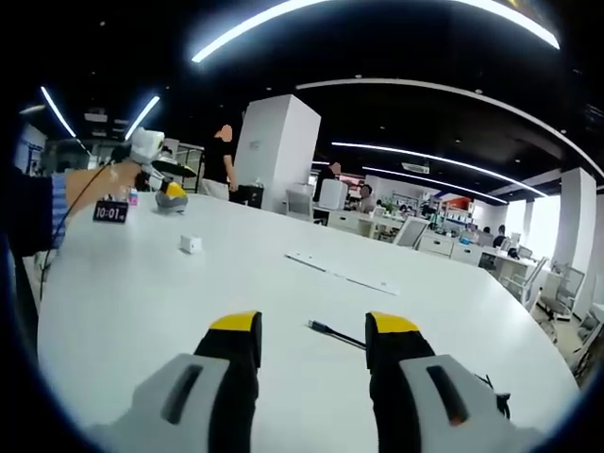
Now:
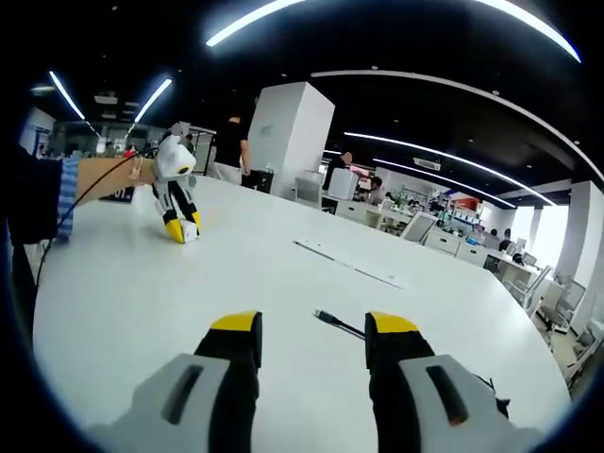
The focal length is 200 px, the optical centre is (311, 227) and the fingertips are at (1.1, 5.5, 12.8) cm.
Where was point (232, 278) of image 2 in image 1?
[226, 292]
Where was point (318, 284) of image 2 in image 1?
[310, 295]
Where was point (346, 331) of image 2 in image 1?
[339, 340]
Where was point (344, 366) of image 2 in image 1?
[340, 374]
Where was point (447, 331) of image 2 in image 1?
[445, 333]
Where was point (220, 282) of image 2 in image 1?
[214, 295]
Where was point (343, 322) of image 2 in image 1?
[336, 331]
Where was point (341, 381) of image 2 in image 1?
[337, 388]
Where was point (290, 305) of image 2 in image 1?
[283, 316]
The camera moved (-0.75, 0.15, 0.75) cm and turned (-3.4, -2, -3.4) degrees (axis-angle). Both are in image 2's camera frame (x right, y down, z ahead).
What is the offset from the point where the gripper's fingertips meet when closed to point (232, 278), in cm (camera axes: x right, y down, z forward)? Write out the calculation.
In image 1: (226, 292)
Lens distortion: small
With the camera's turn undone = (226, 292) rotated by (3.4, 2, 3.4) degrees = (232, 274)
Shift in y = 274 - 278 = -4 px, too small to triangulate
Depth ≈ 28.3 cm
Right of the camera ≈ -12.1 cm
Down from the camera ≈ 7.9 cm
Offset = (right, down, depth) - fingertips = (-12.1, 7.9, 28.3) - (1.1, 5.5, 12.8) = (-13.2, 2.4, 15.5) cm
Would the fingertips close on that exact spot? no
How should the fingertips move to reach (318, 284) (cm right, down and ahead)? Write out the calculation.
In image 1: (310, 295)
Lens distortion: small
With the camera's turn undone = (310, 295) rotated by (3.4, 2, 3.4) degrees = (313, 282)
Shift in x = 313 - 318 = -5 px, too small to triangulate
Depth ≈ 33.3 cm
Right of the camera ≈ 1.2 cm
Down from the camera ≈ 9.8 cm
Offset = (right, down, depth) - fingertips = (1.2, 9.8, 33.3) - (1.1, 5.5, 12.8) = (0.1, 4.3, 20.5) cm
Would the fingertips close on that exact spot? no
